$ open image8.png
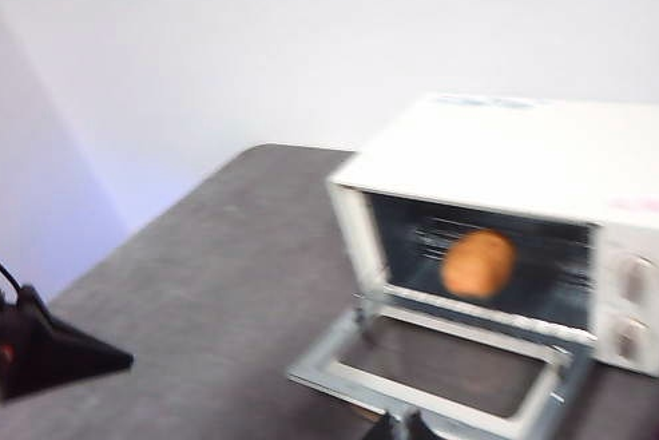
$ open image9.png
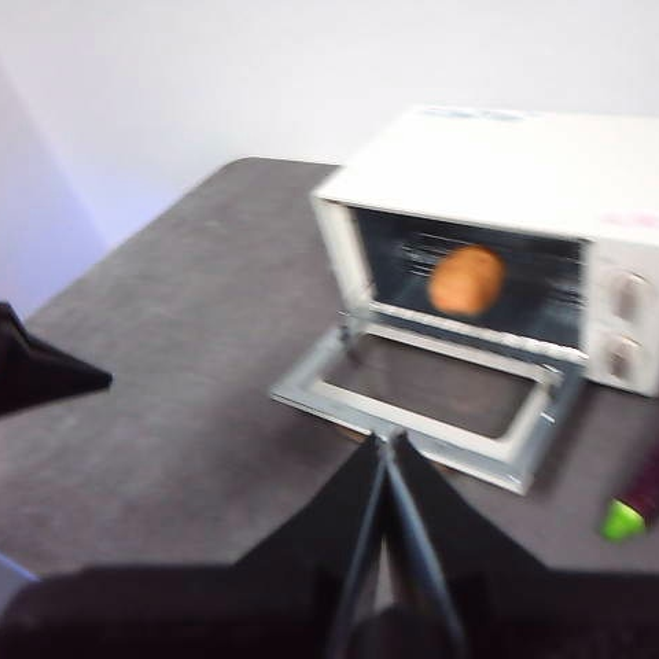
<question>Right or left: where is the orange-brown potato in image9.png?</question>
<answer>Right</answer>
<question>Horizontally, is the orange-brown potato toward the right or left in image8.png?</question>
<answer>Right</answer>
